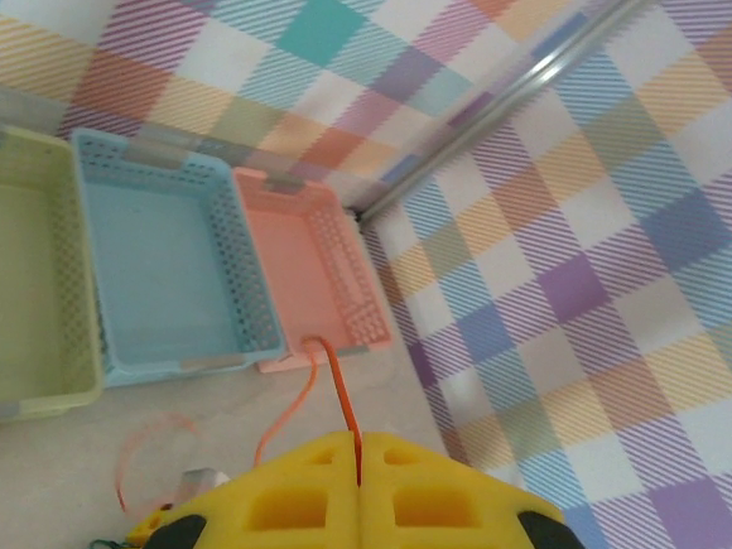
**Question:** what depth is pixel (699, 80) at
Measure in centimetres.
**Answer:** 69.2

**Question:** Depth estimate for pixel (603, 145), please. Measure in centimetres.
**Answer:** 77.2

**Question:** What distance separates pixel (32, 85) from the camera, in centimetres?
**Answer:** 52.4

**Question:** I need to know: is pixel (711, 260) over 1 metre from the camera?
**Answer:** no

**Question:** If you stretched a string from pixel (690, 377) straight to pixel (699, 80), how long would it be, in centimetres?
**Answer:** 41.4

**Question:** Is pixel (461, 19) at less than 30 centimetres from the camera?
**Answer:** no

